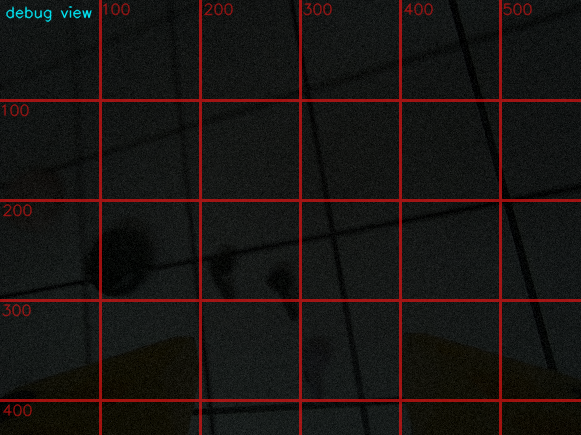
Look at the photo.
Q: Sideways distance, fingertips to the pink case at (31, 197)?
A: Should be 8.2 inches left.
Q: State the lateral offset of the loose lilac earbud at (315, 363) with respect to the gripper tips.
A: 0.5 inches right or so.
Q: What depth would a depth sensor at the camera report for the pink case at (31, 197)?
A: The pink case at (31, 197) sits about 11.1 inches away.
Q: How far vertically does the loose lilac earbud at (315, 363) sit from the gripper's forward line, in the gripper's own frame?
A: Around 4.0 inches down, I think.
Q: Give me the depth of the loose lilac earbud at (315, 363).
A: 8.5 inches from the camera.
